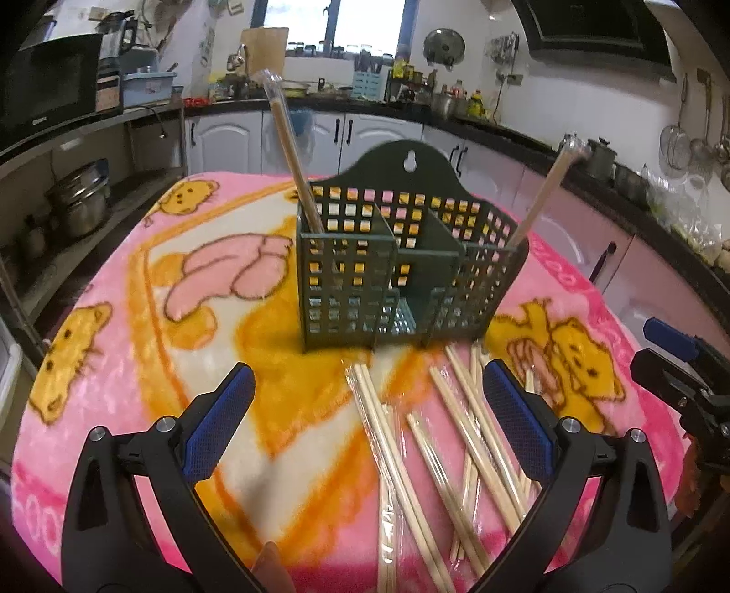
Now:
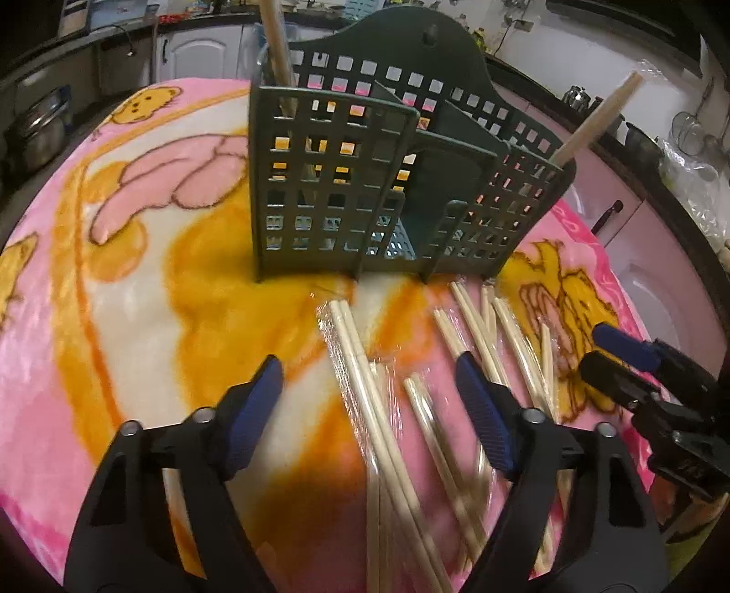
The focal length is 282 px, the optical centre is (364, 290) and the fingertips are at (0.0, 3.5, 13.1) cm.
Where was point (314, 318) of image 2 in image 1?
[344, 376]
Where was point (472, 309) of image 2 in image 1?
[461, 366]
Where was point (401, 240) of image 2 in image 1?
[405, 318]
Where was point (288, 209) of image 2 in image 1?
[323, 306]
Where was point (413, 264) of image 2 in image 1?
[415, 336]
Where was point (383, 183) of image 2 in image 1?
[383, 286]
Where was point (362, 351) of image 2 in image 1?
[377, 397]
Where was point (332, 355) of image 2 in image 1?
[356, 400]
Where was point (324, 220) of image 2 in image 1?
[347, 312]
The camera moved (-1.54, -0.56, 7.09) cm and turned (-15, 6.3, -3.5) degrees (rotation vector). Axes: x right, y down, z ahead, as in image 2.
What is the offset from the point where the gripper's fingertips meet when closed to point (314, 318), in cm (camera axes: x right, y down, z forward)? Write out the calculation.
Match in image 1: (344, 376)
Lens distortion: too large to triangulate
Depth ≈ 15.0 cm
Right of the camera = (x − centre x) × depth ÷ focal length = (314 − 364) × 15.0 ÷ 282 = -2.7 cm
Down from the camera = (y − centre y) × depth ÷ focal length = (318 − 290) × 15.0 ÷ 282 = 1.5 cm
Offset = (right, down, depth) − fingertips = (-2.7, 1.5, 15.0) − (0.0, 3.5, 13.1) = (-2.7, -2.0, 1.9) cm
Would closing now pinch that exact spot? no
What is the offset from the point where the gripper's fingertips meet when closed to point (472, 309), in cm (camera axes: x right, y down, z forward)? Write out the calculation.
Match in image 1: (461, 366)
Lens distortion: small
Corrected for the turn = (461, 366) rotated by (15, -6.3, 3.5) degrees = (422, 294)
Parallax in x = 422 − 472 = -50 px
Pixels from centre = 422 − 364 = 58 px
Depth = (focal length × move right − pixels from centre × move ahead) ÷ parallax = (282 × (-1.54) − 58 × 7.09) ÷ (-50) = (-434.28 − 411.22) ÷ (-50) = -845.5 ÷ (-50) = 16.9 cm
Right of the camera ≈ 6.9 cm
Down from the camera ≈ 1.2 cm
Offset = (right, down, depth) − fingertips = (6.9, 1.2, 16.9) − (0.0, 3.5, 13.1) = (6.9, -2.3, 3.8) cm
Would closing now pinch that exact spot? no
